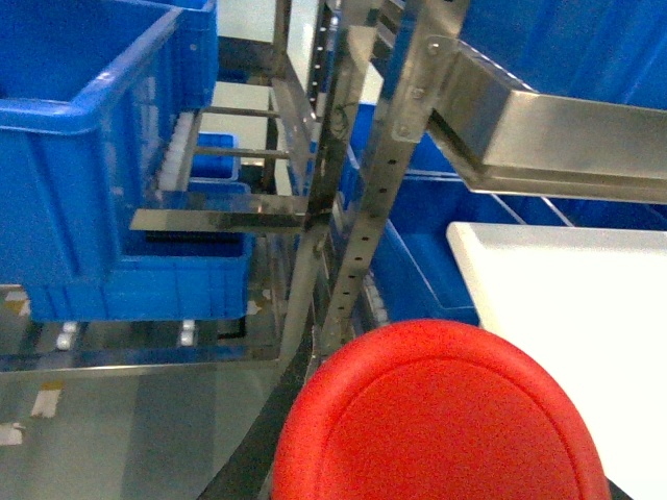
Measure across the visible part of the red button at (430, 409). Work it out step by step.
True span ≈ 4.6 cm
Opposite edges: (291, 409), (576, 409)
Span in the image = 576 - 291 = 285 px
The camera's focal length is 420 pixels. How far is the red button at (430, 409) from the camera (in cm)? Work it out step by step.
Depth = focal length × true span / span in the image = 420 × 4.6 / 285 = 6.8 cm
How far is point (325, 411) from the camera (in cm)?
7.1
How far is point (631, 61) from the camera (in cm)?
36.0
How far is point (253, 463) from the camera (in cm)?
6.3
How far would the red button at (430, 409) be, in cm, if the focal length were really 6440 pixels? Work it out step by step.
Depth = focal length × true span / span in the image = 6440 × 4.6 / 285 = 103.9 cm
